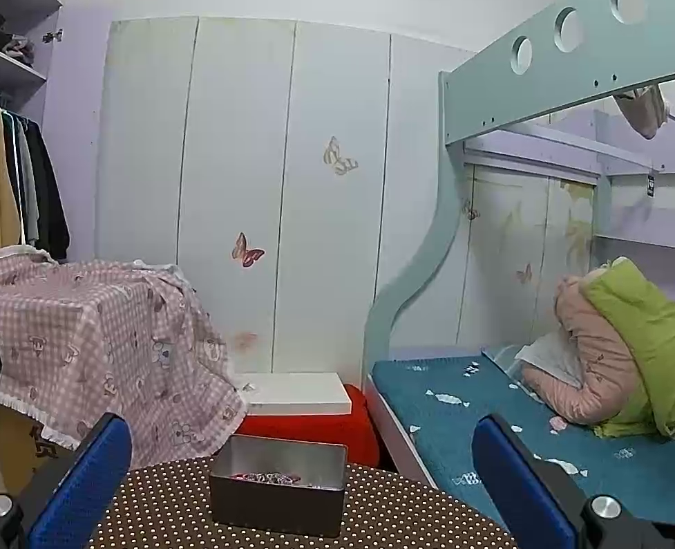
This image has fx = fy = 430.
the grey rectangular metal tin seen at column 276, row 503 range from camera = 38.9 centimetres
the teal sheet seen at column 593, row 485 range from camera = 86.3 centimetres
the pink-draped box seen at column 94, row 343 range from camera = 82.9 centimetres
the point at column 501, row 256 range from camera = 179.7 centimetres
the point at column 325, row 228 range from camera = 166.4 centimetres
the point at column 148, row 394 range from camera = 111.6 centimetres
